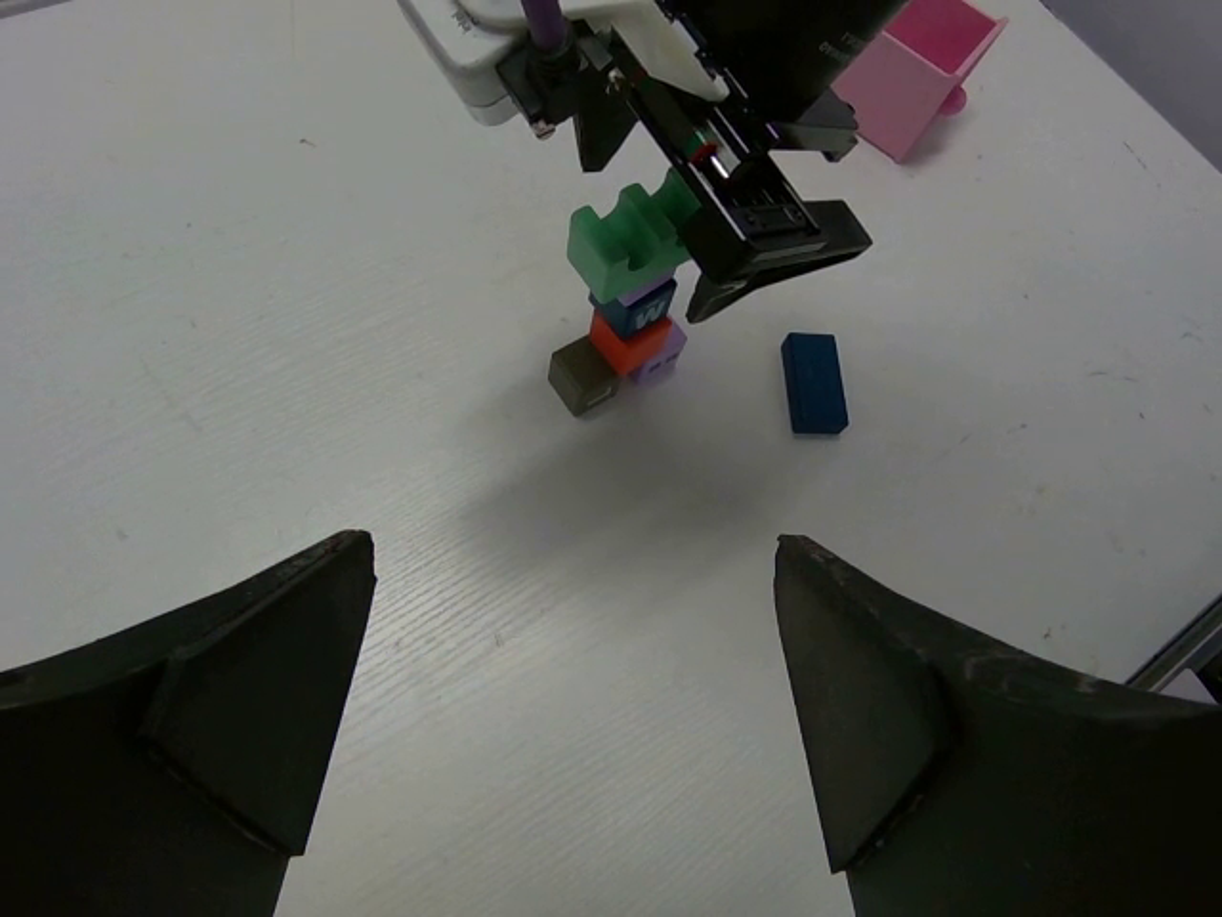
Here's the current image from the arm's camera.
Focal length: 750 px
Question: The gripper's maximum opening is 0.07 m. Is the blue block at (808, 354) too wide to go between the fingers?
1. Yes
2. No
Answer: 2.

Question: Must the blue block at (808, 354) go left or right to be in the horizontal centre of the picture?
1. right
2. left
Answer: 2.

